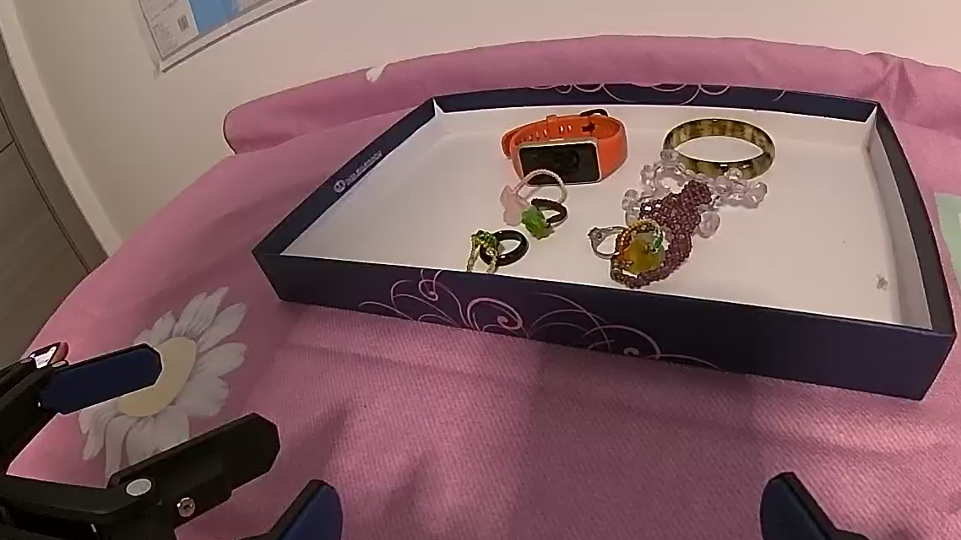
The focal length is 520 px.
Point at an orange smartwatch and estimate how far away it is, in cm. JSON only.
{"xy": [576, 146], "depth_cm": 24.7}
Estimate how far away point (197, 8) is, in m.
0.435
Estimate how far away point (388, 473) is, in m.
0.162
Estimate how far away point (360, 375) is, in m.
0.197
